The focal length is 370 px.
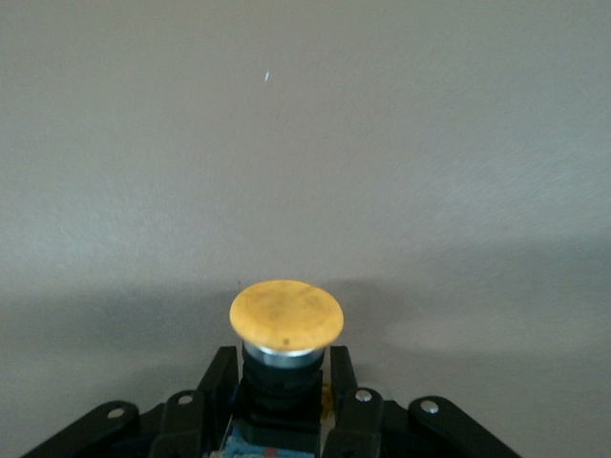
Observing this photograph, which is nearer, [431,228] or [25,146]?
[431,228]

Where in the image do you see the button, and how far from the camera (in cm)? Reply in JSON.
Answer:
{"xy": [285, 314], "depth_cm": 12.8}

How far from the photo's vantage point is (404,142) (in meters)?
0.182

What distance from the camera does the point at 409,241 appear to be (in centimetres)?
17.9

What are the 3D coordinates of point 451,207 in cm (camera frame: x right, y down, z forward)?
(6.9, -1.1, 17.8)

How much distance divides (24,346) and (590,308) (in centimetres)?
28.5

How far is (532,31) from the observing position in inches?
7.07

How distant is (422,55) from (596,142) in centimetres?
9.2

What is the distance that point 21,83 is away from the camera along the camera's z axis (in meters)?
0.202

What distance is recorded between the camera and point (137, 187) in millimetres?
192

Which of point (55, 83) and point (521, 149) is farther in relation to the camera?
point (55, 83)

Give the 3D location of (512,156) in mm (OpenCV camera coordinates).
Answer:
(99, -36, 177)

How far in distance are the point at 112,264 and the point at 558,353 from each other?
0.223 metres

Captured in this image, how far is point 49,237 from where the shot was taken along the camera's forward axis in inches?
7.72

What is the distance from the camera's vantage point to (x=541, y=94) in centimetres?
17.8

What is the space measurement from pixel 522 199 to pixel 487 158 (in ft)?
0.084

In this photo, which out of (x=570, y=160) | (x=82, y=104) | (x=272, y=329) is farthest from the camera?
(x=82, y=104)

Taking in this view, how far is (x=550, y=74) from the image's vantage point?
0.583ft
